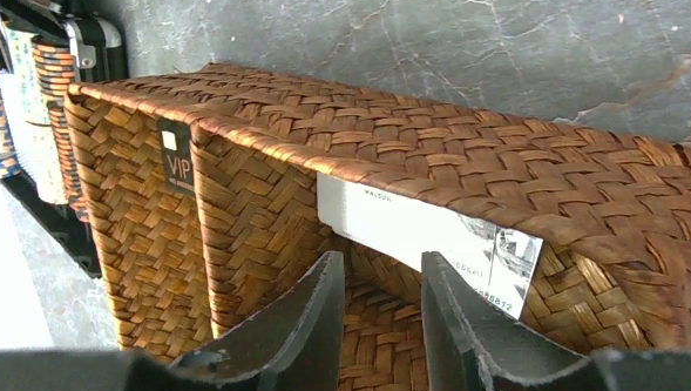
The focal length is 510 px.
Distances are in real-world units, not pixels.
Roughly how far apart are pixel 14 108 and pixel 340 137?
17.06 inches

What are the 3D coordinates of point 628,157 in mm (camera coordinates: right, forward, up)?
(78, 133, 10)

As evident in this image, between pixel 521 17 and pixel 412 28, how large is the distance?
0.147 feet

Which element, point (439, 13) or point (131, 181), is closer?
point (439, 13)

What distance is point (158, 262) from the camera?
301 millimetres

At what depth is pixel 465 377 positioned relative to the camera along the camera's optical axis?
0.070m

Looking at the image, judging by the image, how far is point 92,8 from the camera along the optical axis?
374 millimetres

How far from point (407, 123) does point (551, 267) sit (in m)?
0.075

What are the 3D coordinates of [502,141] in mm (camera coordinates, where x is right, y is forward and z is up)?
(46, 146, 16)

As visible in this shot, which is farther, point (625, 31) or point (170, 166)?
point (170, 166)

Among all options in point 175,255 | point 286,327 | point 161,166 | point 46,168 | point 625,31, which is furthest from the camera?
point 46,168

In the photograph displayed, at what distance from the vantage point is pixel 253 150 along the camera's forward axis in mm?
195

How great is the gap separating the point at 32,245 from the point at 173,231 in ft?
1.629

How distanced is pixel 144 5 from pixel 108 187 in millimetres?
126

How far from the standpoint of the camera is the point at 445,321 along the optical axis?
0.092 m

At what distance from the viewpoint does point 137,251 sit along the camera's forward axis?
28.9cm

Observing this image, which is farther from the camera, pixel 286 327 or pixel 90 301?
pixel 90 301

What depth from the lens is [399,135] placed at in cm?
15.3

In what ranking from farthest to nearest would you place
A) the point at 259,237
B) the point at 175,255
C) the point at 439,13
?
the point at 175,255
the point at 259,237
the point at 439,13

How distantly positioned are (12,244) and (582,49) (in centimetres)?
82.6

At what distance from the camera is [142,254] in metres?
0.292

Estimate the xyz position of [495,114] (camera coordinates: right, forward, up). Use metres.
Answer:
(0.052, 0.171, 0.028)

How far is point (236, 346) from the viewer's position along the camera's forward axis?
0.262ft
